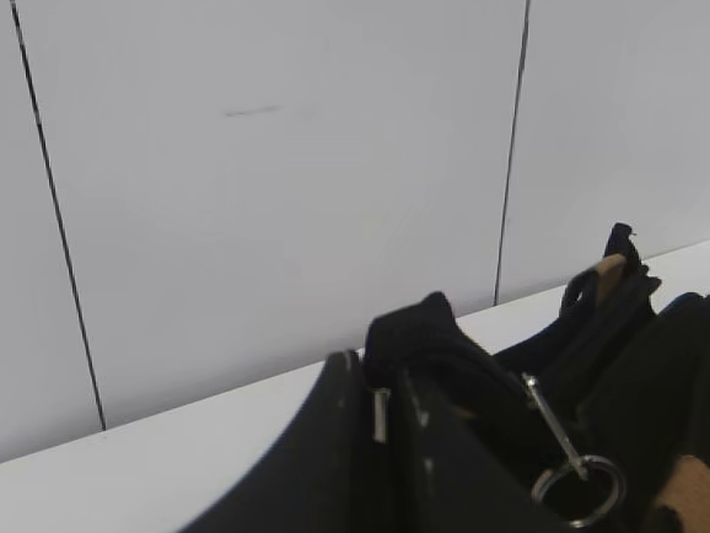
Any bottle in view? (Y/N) N
In three-dimensional space, how far apart are pixel (74, 127) and pixel (20, 182)? I'd say 1.9 inches.
